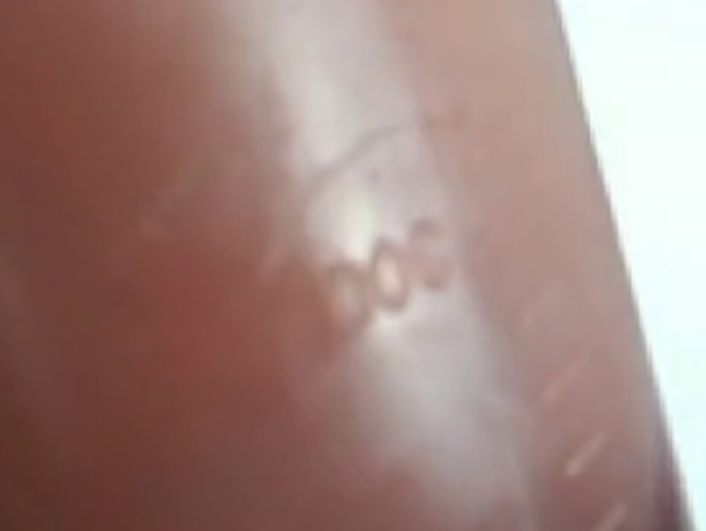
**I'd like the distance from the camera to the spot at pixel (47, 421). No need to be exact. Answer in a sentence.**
Relative to the camera, the spot at pixel (47, 421) sits at a depth of 3 inches.

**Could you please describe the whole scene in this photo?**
This is a blurry close-up of a smooth, reddish-brown surface that fills most of the view. A pale streak of reflected light runs down it, with some rounded characters and a thin curved line on it, and a row of short slanted marks near its right edge. A bright white background shows on the right.

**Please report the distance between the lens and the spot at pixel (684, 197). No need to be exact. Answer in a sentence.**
The spot at pixel (684, 197) sits 18 inches from the camera.

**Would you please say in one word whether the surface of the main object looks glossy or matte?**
Glossy

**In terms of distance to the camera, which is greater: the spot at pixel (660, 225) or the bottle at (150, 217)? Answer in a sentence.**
Looking at the spot at pixel (660, 225) and the bottle at (150, 217), the one further back is the spot at pixel (660, 225).

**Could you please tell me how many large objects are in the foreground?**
There is one large object in the foreground.

